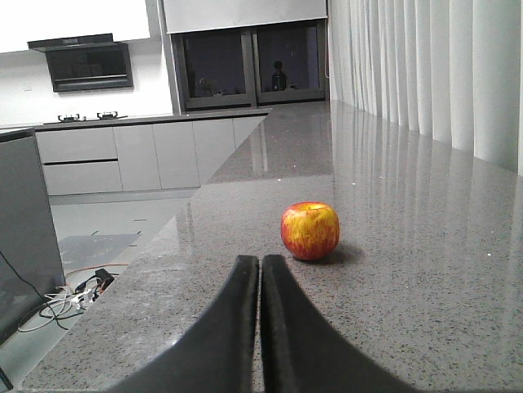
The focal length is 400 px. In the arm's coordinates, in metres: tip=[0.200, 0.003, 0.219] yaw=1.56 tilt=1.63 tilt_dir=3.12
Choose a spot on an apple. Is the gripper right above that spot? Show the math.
Apple: at (309, 223)
Spot straight below the gripper: below the picture
Error right in the picture ≈ 0.050 m
Error up in the picture ≈ 0.325 m
Picture right, in the arm's axes = (cos(yaw), sin(yaw)) = (cos(1.56), sin(1.56)) = (0.011, 1.000)
Picture up, in the arm's axes = (-sin(yaw), cos(yaw)) = (-1.000, 0.011)
Move = error right * picture right + error up * picture up = 0.050 * (0.011, 1.000) + 0.325 * (-1.000, 0.011) = (-0.324, 0.054) m
New position = tip + move = (0.200, 0.003) + (-0.324, 0.054) = (-0.124, 0.057) m
Distance to move = sqrt((-0.324)^2 + 0.054^2) = 0.328 m
Lined up (within 0.02 m)? 0.328 >= 0.02, so no
